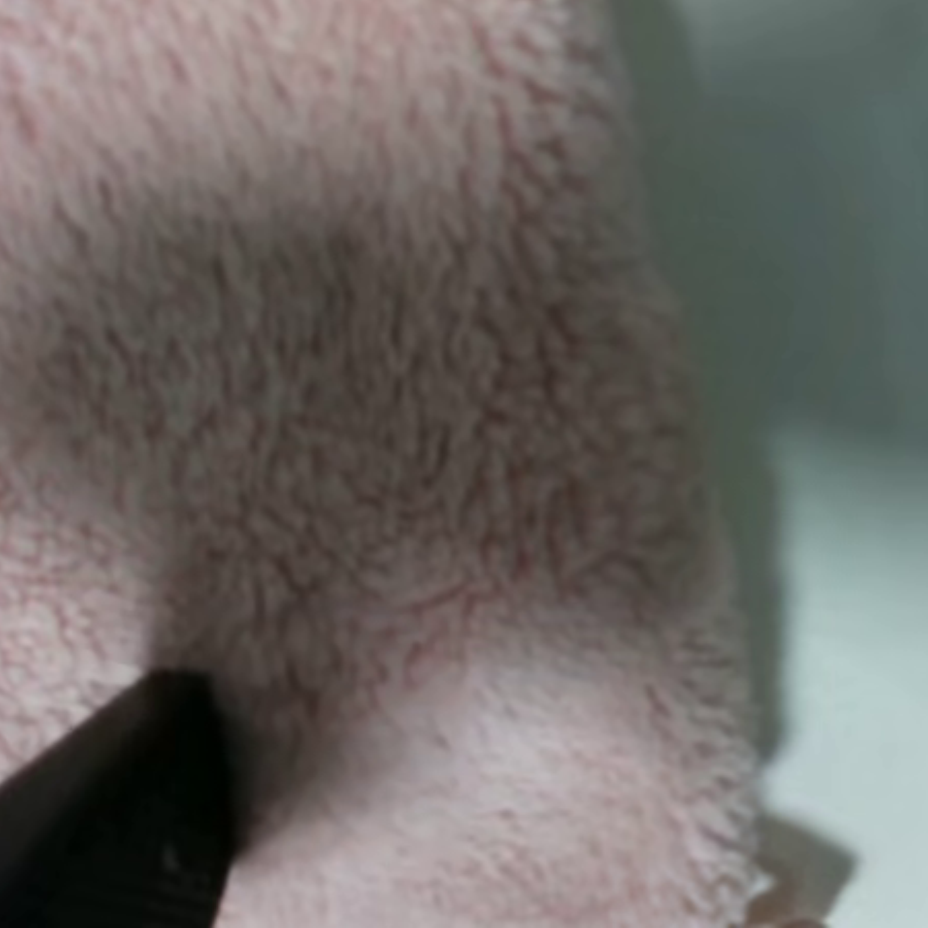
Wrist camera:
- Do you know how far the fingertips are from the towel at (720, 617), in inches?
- 0.9 inches
